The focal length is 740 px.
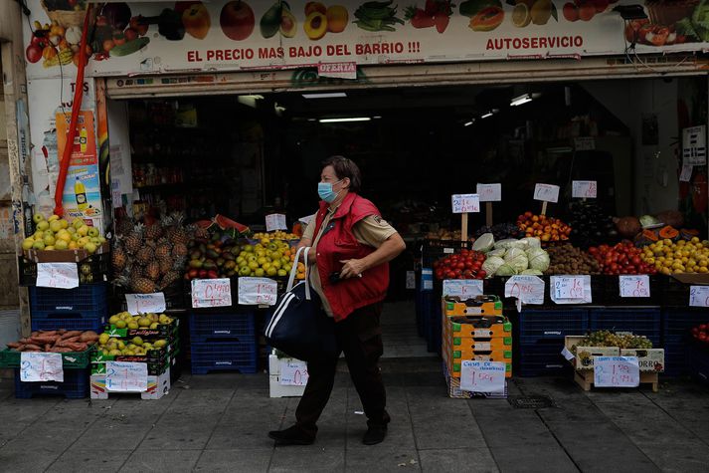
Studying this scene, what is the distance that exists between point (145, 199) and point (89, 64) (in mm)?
2359

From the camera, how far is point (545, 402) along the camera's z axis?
250 inches

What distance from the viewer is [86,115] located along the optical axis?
7.37m

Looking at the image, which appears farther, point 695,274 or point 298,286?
point 695,274

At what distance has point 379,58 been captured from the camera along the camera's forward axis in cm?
721

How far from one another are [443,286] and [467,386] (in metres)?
1.11

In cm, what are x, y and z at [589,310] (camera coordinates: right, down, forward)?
(225, 70, 706)

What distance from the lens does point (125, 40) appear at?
727 centimetres

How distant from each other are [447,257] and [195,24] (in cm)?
344

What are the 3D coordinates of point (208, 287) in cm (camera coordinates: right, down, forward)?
(-143, 49, 720)

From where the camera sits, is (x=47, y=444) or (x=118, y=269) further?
(x=118, y=269)

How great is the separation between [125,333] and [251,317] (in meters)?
1.18

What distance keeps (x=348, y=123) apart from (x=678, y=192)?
8.55m

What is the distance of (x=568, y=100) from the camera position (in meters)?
11.7

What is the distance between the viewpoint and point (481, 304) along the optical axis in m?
6.59

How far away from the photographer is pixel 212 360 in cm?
734

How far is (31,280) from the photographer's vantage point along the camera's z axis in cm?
694

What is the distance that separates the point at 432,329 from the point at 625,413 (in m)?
2.36

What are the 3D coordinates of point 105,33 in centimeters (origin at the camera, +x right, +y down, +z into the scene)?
(-245, -200, 728)

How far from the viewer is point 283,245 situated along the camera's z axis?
787 centimetres
